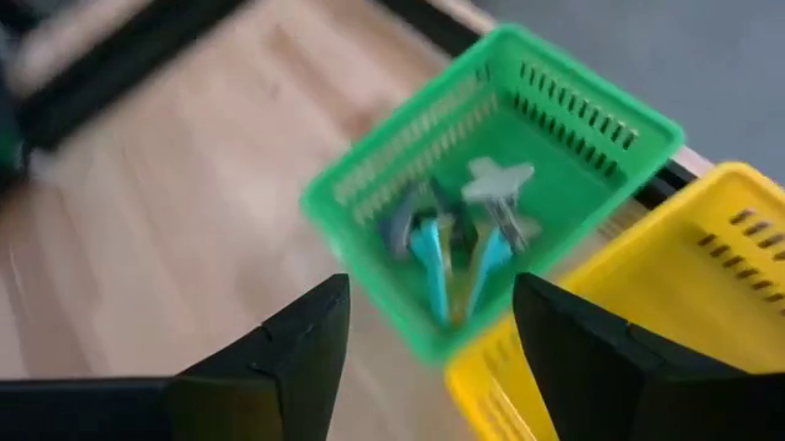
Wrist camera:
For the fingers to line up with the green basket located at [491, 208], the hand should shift 1.5 in to the right.
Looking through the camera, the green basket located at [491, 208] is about 8.6 in away.
